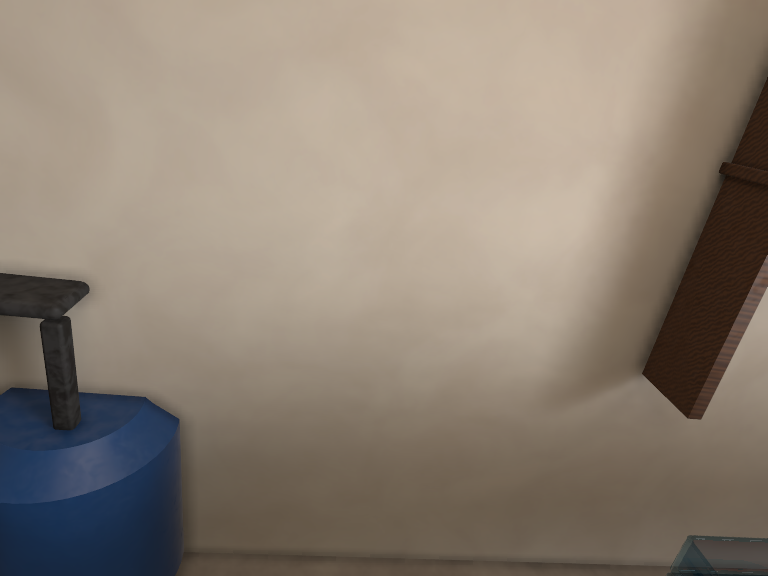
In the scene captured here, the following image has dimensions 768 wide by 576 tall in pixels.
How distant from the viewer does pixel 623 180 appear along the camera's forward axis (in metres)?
1.24

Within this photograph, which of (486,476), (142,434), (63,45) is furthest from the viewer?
(486,476)

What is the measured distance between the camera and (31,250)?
1181 millimetres

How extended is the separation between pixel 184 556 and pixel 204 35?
1564 mm

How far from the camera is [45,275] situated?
3.965 ft

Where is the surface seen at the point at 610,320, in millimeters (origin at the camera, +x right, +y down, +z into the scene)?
(655, 94, 1405)

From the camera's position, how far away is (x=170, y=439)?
1.33 meters

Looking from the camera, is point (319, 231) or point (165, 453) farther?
point (165, 453)

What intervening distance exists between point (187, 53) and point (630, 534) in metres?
2.07

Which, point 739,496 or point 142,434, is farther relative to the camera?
point 739,496

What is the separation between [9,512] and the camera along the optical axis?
109.3 centimetres

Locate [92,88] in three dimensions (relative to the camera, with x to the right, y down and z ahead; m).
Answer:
(-0.631, -0.432, 1.053)

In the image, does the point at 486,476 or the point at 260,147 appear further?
the point at 486,476

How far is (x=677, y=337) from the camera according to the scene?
134.1 centimetres

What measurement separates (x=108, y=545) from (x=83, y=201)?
85.9 centimetres

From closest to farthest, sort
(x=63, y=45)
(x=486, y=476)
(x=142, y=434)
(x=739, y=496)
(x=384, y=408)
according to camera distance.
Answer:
(x=63, y=45) < (x=142, y=434) < (x=384, y=408) < (x=486, y=476) < (x=739, y=496)

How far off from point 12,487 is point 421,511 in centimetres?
115.1

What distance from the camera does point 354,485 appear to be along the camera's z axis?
5.160 feet

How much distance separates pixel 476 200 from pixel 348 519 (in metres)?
1.13

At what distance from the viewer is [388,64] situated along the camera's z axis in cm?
108.4

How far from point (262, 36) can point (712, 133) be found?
1102mm

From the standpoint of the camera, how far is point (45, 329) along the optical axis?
1100 millimetres

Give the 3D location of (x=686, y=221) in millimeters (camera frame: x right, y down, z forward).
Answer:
(809, -178, 1301)
